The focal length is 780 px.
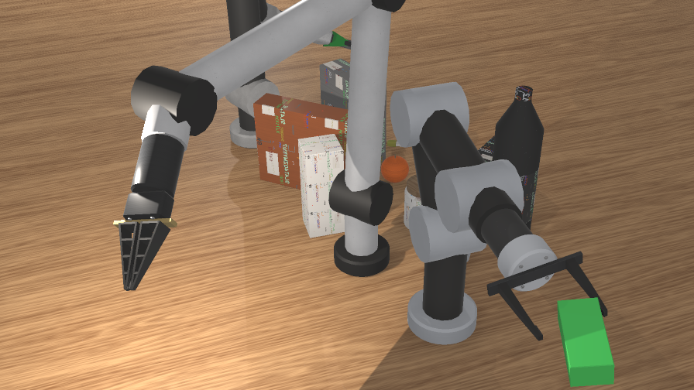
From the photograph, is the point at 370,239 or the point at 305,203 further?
the point at 305,203

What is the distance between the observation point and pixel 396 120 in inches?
48.53

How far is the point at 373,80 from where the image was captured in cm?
127.9

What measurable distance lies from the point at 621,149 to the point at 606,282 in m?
0.503

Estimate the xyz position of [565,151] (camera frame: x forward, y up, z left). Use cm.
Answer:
(182.4, 10.2, -50.8)

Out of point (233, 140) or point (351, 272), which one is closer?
point (351, 272)

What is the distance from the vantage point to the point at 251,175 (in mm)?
1762

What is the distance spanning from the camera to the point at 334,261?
4.856 feet

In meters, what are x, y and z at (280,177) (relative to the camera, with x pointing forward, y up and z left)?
(1.715, 0.038, 0.147)

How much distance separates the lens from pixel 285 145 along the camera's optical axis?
5.445 ft

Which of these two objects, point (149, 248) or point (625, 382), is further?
point (625, 382)

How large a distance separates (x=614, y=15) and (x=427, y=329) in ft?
5.410

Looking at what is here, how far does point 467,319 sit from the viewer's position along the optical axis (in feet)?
4.283

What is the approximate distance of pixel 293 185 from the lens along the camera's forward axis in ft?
5.610

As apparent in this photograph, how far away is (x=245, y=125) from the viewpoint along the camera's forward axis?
1.856m

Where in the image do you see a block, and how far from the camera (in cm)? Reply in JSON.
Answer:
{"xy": [585, 343], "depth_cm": 86.5}

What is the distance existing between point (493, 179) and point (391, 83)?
1.094m

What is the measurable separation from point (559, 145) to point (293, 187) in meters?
0.640

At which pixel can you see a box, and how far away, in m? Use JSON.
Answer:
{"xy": [318, 182], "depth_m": 1.494}
